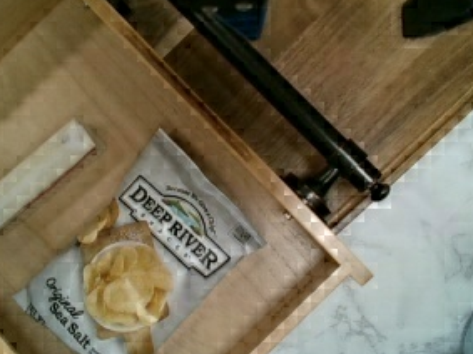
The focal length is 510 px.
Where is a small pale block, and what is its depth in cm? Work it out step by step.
Pixel: (32, 174)
Edge pixels: (20, 163), (44, 191)
Apparent span = √((44 - 20)² + (191 - 163)²) = 37 px
True span ≈ 3.0 cm
Distance from the camera = focal length · true span / apparent span = 510 · 3.0 / 37 = 41.4 cm
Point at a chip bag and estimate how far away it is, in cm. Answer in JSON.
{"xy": [141, 254], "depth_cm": 40.7}
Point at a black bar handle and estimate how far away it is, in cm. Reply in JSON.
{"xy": [271, 94], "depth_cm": 39.2}
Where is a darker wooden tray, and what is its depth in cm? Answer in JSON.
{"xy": [371, 75], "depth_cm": 45.6}
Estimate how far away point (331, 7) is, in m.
0.464
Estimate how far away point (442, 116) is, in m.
0.449
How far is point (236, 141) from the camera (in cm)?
36.6
